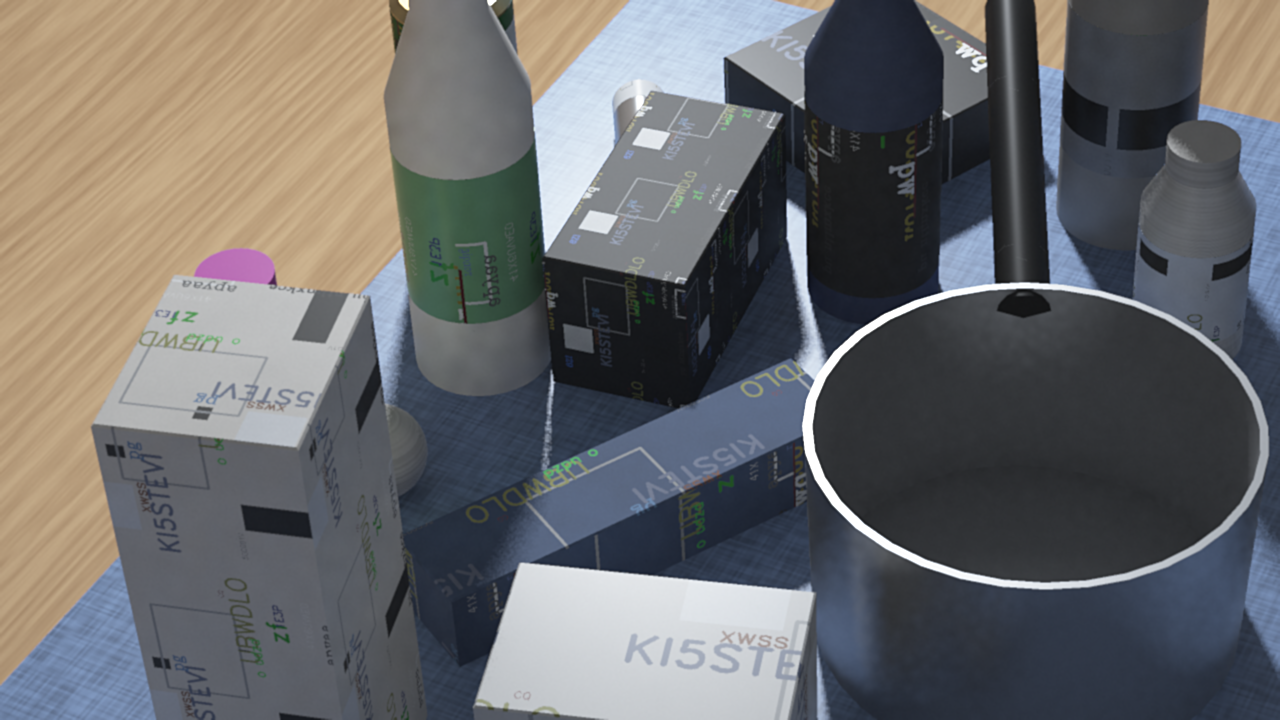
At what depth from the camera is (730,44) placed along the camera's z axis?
1446 mm

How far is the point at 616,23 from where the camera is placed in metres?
1.465

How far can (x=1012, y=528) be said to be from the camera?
116.6 cm

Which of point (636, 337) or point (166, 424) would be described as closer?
point (166, 424)

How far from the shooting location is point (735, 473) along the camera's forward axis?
1.154 m

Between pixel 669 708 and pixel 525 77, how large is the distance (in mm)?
292

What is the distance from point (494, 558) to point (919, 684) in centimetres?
17.2

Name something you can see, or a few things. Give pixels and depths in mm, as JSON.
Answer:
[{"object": "bottle", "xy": [1198, 234], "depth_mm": 1193}]

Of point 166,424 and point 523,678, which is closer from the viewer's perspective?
point 166,424

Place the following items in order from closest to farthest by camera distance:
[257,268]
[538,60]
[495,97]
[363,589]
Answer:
1. [363,589]
2. [257,268]
3. [495,97]
4. [538,60]

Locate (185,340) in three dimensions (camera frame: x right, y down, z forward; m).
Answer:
(-0.150, -0.006, 0.961)

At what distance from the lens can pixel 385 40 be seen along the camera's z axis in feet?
8.981

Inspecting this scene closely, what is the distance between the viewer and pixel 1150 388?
114.3 cm

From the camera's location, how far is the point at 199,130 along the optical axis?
2639mm

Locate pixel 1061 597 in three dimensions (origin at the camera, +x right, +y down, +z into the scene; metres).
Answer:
(0.146, 0.082, 1.013)

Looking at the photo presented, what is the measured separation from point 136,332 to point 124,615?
4.223 ft

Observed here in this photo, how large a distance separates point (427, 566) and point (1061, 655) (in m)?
0.247

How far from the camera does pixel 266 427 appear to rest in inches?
36.44
